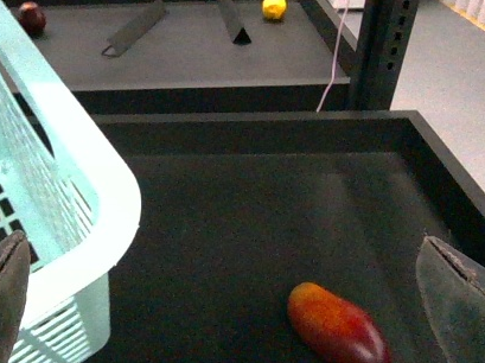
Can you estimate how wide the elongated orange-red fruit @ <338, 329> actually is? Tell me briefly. Maybe 6.4 cm.
